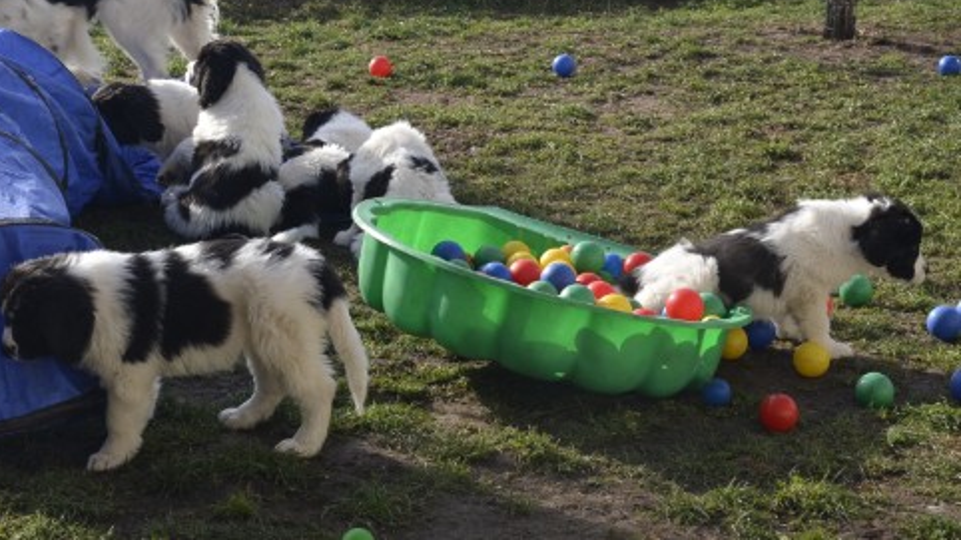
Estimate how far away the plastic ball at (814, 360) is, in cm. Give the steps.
Endpoints: (792, 360), (831, 360)
Physical size ≈ 13.9 cm
Size in pixels = 831 - 792 = 39 px
Focal length ≈ 1570 px
Depth = focal length * physical size / size in pixels = 1570 * 13.9 / 39 = 559.6 cm
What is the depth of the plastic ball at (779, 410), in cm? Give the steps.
Endpoints: (758, 412), (799, 412)
Physical size ≈ 13.9 cm
Size in pixels = 799 - 758 = 41 px
Depth = focal length * physical size / size in pixels = 1570 * 13.9 / 41 = 532.3 cm
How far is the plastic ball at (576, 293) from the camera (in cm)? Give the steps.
Endpoints: (558, 293), (595, 301)
Physical size ≈ 13.4 cm
Size in pixels = sqrt((595 - 558)^2 + (301 - 293)^2) = 38 px
Depth = focal length * physical size / size in pixels = 1570 * 13.4 / 38 = 553.6 cm
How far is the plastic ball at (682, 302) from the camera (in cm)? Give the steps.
Endpoints: (664, 306), (704, 306)
Physical size ≈ 14.1 cm
Size in pixels = 704 - 664 = 40 px
Depth = focal length * physical size / size in pixels = 1570 * 14.1 / 40 = 553.4 cm
